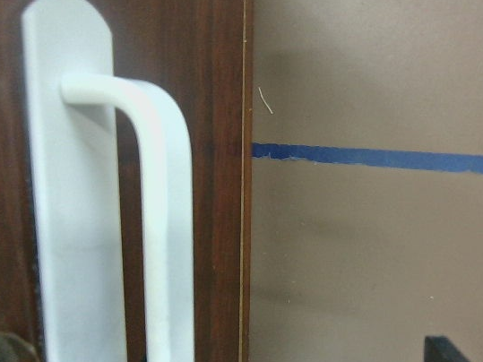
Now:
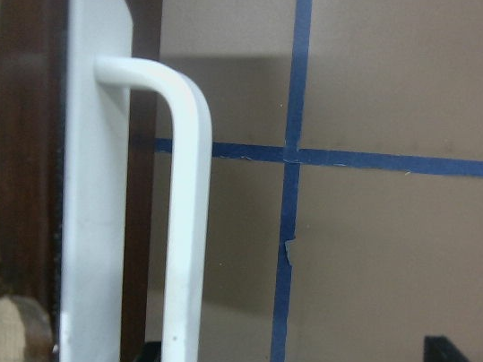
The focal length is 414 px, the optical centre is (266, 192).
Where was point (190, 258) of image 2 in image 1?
moved
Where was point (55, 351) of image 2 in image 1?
moved
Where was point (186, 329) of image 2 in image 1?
moved
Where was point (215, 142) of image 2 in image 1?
[425, 152]
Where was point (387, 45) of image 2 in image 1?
out of view
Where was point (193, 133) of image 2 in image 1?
moved
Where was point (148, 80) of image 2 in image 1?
moved
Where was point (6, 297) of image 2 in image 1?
moved
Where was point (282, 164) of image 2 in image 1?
out of view
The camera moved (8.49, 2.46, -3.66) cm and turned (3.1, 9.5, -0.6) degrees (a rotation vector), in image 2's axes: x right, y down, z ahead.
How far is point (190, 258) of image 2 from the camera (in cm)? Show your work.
Same point in image 1: it moved, so can't triangulate
Depth by eye ≈ 12.3 cm
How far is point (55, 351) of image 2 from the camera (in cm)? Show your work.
Same point in image 1: it moved, so can't triangulate
Depth by eye ≈ 12.7 cm
